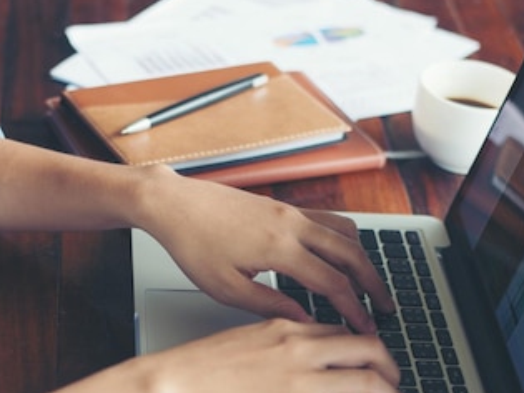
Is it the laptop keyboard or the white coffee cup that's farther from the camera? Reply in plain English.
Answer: Depth comparison of the laptop keyboard and the white coffee cup: the farther is the white coffee cup.
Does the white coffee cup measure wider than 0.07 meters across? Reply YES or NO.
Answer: YES
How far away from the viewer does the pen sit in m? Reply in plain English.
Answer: Relative to the camera, the pen sits at a depth of 1.33 meters.
